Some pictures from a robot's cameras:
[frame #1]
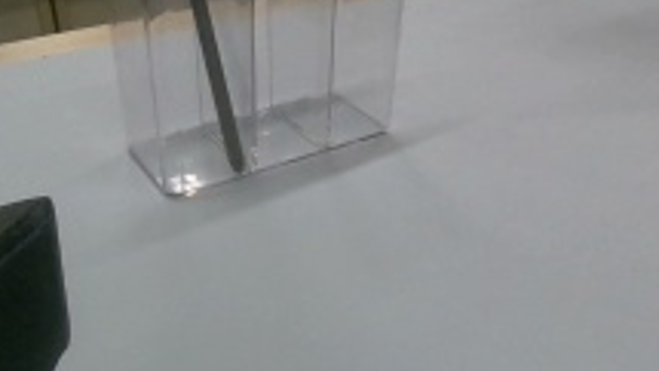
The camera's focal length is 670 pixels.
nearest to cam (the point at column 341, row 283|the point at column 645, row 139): The point at column 341, row 283.
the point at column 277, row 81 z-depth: 29.4 cm.
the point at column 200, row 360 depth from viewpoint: 22.0 cm.
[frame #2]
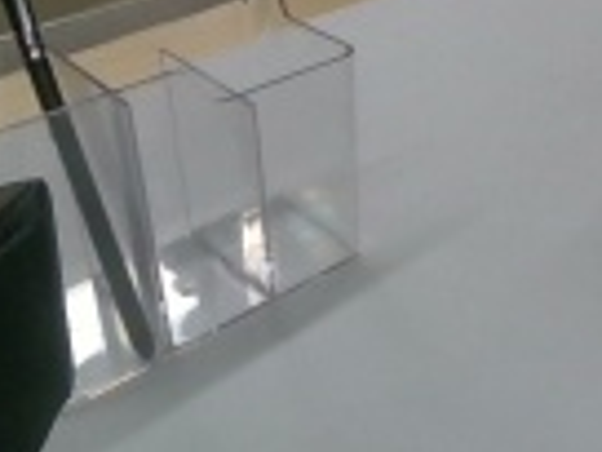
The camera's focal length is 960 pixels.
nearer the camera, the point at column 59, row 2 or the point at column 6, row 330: The point at column 6, row 330.
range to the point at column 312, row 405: 31.0 cm.
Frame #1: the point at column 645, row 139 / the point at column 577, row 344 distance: 17.1 cm.
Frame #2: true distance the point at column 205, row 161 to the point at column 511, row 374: 12.0 cm.
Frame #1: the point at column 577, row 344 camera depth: 23.3 cm.
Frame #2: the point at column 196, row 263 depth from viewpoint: 32.0 cm.
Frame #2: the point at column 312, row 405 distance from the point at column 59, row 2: 150.9 cm.
